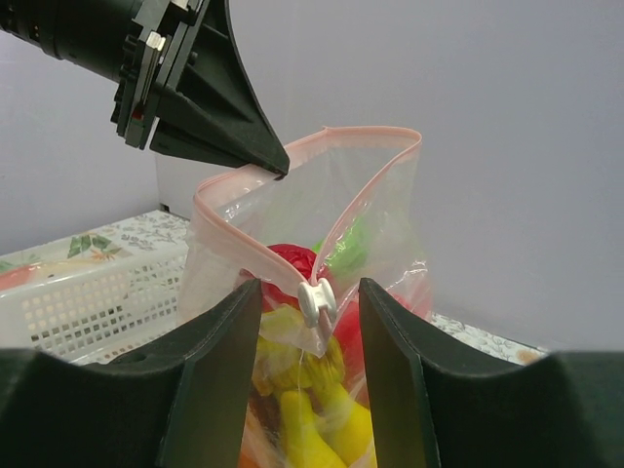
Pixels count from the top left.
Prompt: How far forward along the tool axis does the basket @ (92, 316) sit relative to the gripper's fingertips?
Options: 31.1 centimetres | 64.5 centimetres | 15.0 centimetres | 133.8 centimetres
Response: 15.0 centimetres

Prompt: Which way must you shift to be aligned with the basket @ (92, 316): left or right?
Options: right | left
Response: left

